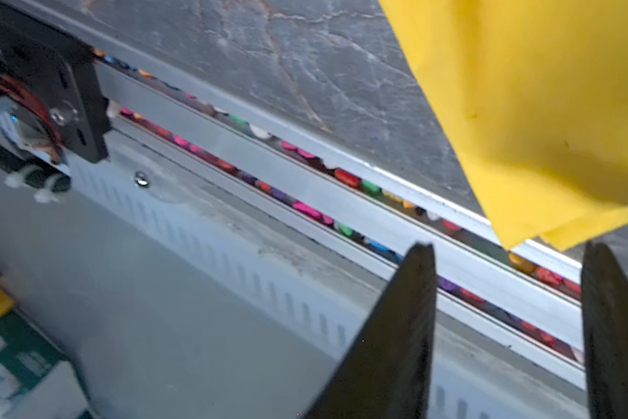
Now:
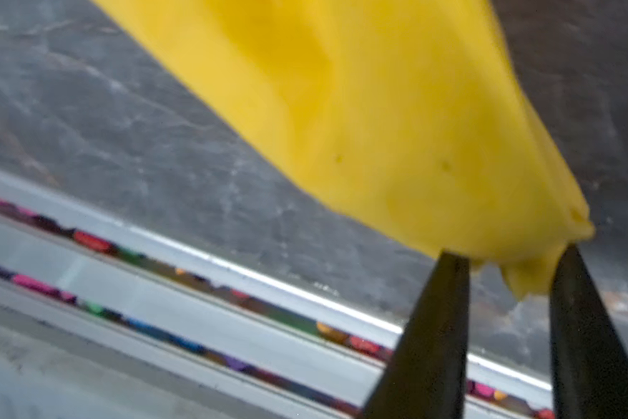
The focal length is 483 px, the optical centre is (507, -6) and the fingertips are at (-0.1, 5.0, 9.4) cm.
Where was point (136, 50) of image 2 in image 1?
[385, 30]
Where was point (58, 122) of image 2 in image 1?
[332, 85]
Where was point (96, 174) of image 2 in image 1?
[355, 124]
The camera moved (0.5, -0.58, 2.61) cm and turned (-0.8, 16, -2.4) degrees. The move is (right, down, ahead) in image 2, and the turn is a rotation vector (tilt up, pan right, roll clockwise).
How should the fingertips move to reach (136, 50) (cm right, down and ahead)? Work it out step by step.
Same point in image 1: (385, 30)
Lens distortion: small
Corrected for the turn = (385, 30) rotated by (0.8, -16, 2.4) degrees = (225, 18)
Shift in x = 225 − 136 = 89 px
Pixels from centre = 225 − 507 = -282 px
Depth = (focal length × move right − pixels from centre × move ahead) ÷ shift = (483 × 0.5 − (-282) × 2.61) ÷ 89 = (241.5 − (-736.02)) ÷ 89 = 977.52 ÷ 89 = 11.0 cm
Right of the camera = (x − centre x) × depth ÷ focal length = (136 − 507) × 11.0 ÷ 483 = -8.4 cm
Down from the camera = (y − centre y) × depth ÷ focal length = (50 − (-6)) × 11.0 ÷ 483 = 1.3 cm
Offset = (right, down, depth) − fingertips = (-8.4, 1.3, 11.0) − (-0.1, 5.0, 9.4) = (-8.3, -3.7, 1.6) cm
Would closing now pinch that exact spot? no
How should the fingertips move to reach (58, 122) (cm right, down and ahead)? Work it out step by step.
Same point in image 1: (332, 85)
Lens distortion: small
Corrected for the turn = (332, 85) rotated by (0.8, -16, 2.4) degrees = (154, 80)
Shift in x = 154 − 58 = 96 px
Pixels from centre = 154 − 507 = -353 px
Depth = (focal length × move right − pixels from centre × move ahead) ÷ shift = (483 × 0.5 − (-353) × 2.61) ÷ 96 = (241.5 − (-921.33)) ÷ 96 = 1162.83 ÷ 96 = 12.1 cm
Right of the camera ≈ -11.3 cm
Down from the camera ≈ 3.0 cm
Offset = (right, down, depth) − fingertips = (-11.3, 3.0, 12.1) − (-0.1, 5.0, 9.4) = (-11.2, -2.0, 2.7) cm
Would closing now pinch that exact spot? no
